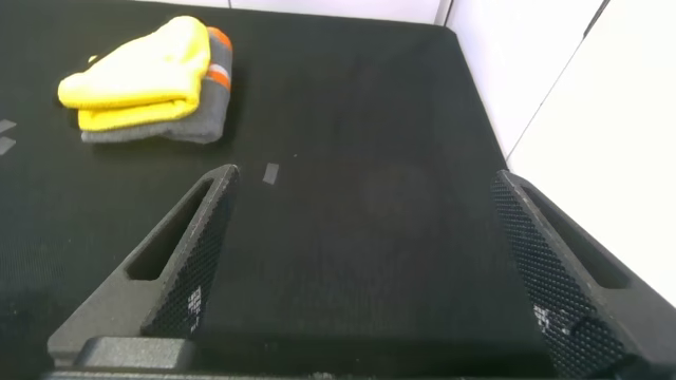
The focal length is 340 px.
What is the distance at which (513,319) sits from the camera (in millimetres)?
304

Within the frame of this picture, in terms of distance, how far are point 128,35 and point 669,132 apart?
2.354ft

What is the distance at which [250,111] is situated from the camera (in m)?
0.467

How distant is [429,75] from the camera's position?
0.559m

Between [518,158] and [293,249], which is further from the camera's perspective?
[518,158]

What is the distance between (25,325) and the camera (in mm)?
274

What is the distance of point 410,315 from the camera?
30.0 centimetres

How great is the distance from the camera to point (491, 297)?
0.317m

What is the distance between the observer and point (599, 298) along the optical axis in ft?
0.242

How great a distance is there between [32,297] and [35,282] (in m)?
0.014

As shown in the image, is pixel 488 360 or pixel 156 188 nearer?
pixel 488 360

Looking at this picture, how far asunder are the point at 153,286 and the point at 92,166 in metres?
0.395

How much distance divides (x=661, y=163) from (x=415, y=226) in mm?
201

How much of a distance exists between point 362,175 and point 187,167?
20.3 cm

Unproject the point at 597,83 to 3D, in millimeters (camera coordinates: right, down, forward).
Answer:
(243, -102, 314)

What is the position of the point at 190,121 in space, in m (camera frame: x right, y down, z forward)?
(-0.167, -0.083, 0.393)

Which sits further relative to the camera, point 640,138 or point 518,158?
point 518,158

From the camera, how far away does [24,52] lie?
525 millimetres

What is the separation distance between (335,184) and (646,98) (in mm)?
282

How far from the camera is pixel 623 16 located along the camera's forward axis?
0.944ft

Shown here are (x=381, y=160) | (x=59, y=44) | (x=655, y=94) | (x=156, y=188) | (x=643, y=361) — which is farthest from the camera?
(x=59, y=44)

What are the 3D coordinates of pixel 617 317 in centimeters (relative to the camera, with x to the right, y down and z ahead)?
(5.8, 2.5, 7.0)

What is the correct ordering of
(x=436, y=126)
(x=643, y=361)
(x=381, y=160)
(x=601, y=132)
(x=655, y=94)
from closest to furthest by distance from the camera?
(x=643, y=361) → (x=655, y=94) → (x=601, y=132) → (x=381, y=160) → (x=436, y=126)
